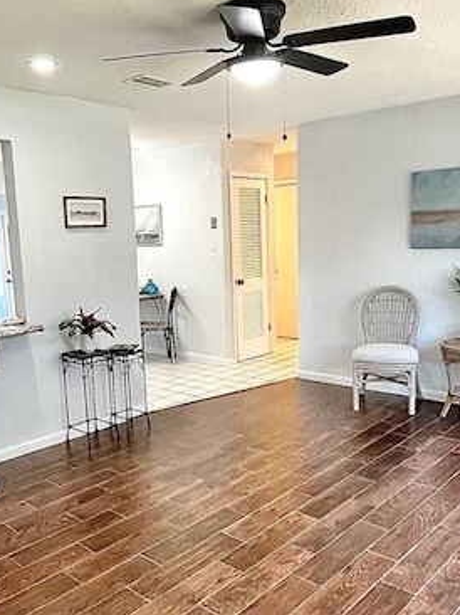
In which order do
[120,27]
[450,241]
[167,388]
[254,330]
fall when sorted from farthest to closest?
1. [254,330]
2. [167,388]
3. [450,241]
4. [120,27]

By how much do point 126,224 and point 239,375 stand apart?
91.0 inches

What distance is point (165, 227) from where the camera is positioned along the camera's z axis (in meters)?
7.30

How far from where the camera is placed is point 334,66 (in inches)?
117

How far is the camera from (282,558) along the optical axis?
2719 mm

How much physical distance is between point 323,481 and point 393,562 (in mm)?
920

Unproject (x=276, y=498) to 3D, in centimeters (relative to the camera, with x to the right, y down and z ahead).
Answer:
(25, 110, 337)

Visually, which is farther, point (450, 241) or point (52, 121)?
point (450, 241)

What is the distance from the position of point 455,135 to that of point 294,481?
10.4ft

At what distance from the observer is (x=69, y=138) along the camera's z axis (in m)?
4.44

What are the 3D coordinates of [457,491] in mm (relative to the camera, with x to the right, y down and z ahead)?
(1287, 1064, 3436)

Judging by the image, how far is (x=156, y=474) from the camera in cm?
375

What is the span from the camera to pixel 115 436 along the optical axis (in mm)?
4566

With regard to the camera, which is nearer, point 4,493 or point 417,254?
point 4,493

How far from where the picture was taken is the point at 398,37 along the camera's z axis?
135 inches

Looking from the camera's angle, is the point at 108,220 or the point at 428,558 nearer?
the point at 428,558

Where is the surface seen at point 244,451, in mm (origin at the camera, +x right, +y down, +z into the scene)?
(89, 1019, 4130)

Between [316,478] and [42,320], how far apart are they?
225 centimetres

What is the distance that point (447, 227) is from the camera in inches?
201

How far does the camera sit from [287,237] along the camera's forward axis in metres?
8.43

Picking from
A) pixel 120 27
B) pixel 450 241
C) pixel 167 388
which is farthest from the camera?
pixel 167 388

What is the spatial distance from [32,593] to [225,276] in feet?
15.5

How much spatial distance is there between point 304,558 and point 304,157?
416cm
